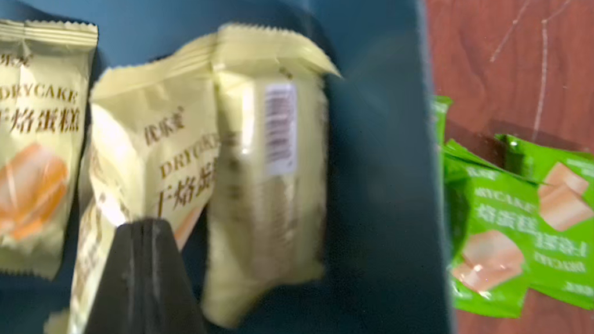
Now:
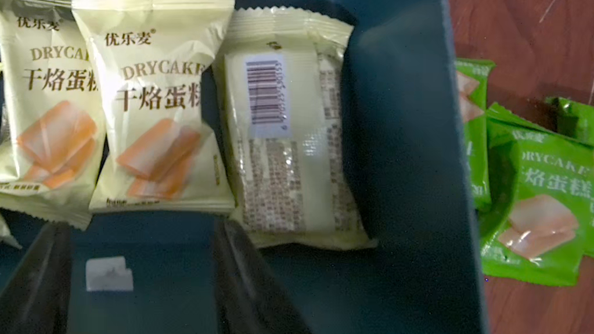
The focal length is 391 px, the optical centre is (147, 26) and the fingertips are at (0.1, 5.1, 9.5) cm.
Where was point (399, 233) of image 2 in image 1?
[371, 269]
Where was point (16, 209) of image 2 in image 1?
out of view
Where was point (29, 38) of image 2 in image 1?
out of view
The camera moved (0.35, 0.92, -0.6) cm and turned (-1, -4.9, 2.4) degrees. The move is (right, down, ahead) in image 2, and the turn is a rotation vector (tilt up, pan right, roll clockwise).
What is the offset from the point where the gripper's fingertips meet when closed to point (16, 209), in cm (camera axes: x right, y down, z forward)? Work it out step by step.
In image 1: out of view, so can't triangulate
Estimated depth ≈ 13.6 cm
Right of the camera ≈ -4.6 cm
Down from the camera ≈ 5.9 cm
Offset = (right, down, depth) - fingertips = (-4.6, 5.9, 13.6) - (0.1, 5.1, 9.5) = (-4.7, 0.8, 4.1) cm
Between the fingers? no
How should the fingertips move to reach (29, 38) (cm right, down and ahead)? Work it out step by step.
In image 1: out of view, so can't triangulate
Estimated depth ≈ 13.8 cm
Right of the camera = (x - centre x) * depth / focal length = (29 - 147) * 13.8 / 391 = -4.2 cm
Down from the camera = (y - centre y) * depth / focal length = (38 - 26) * 13.8 / 391 = 0.4 cm
Offset = (right, down, depth) - fingertips = (-4.2, 0.4, 13.8) - (0.1, 5.1, 9.5) = (-4.3, -4.7, 4.3) cm
Between the fingers? no
